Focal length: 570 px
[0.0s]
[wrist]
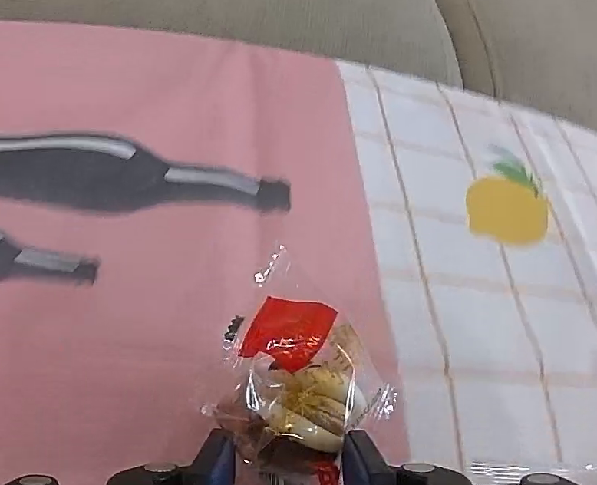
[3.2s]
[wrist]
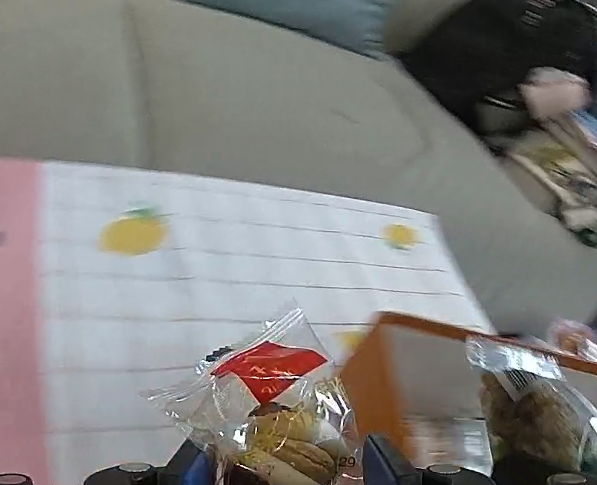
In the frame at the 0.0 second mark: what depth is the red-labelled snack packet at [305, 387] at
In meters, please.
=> 0.144 metres.
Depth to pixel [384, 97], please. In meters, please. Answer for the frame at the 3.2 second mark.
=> 1.001 metres.
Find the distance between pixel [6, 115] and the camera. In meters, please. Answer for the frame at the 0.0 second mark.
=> 0.239 metres.
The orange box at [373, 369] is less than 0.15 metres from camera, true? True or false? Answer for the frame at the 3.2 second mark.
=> False.
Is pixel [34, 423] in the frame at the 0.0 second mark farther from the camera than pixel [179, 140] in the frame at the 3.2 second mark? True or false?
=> False.
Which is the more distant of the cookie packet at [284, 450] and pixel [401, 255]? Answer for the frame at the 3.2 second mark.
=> Pixel [401, 255].
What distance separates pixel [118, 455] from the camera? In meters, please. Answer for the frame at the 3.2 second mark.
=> 0.340 metres.
